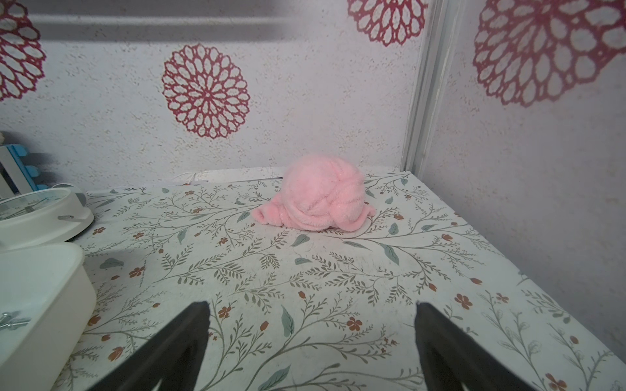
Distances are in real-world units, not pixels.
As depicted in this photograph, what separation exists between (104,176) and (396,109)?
674mm

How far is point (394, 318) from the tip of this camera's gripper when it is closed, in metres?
0.18

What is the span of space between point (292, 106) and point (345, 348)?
425mm

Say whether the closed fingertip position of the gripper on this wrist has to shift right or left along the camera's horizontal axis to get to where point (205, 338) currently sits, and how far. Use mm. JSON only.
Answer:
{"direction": "left", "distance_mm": 46}

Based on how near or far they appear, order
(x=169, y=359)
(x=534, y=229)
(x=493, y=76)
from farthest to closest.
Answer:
(x=493, y=76), (x=534, y=229), (x=169, y=359)

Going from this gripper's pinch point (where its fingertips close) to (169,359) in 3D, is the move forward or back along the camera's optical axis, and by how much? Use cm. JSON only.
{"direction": "back", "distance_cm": 2.4}

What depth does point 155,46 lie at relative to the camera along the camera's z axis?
16.10 inches

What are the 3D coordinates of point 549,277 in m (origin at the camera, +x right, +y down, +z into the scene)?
(0.307, 0.103, 0.279)

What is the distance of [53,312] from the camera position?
0.18 meters

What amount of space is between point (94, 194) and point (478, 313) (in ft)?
2.21

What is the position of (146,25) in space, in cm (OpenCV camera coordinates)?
(-29.6, -27.8, 39.4)

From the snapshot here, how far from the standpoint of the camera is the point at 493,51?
1.100 feet

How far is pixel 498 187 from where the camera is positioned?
1.117ft

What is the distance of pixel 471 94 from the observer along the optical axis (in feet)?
1.24

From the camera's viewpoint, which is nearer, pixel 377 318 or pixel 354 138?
pixel 377 318

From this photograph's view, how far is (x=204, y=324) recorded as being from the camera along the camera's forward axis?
0.309 feet

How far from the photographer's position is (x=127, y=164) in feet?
1.59

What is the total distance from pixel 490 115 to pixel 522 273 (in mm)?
222

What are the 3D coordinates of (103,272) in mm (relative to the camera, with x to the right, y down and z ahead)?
(-268, 99, 283)

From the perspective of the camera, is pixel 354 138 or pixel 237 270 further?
pixel 354 138

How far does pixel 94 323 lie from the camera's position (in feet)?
0.75

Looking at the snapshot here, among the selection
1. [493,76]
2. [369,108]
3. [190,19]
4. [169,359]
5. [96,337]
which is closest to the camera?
[169,359]

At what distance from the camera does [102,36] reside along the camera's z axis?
1.284ft

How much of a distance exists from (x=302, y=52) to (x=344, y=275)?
0.40 meters

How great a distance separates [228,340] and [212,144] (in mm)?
398

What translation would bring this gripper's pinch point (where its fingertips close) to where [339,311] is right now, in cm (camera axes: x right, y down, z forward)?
(3.1, 7.0, 14.1)

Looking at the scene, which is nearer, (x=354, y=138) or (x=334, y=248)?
(x=334, y=248)
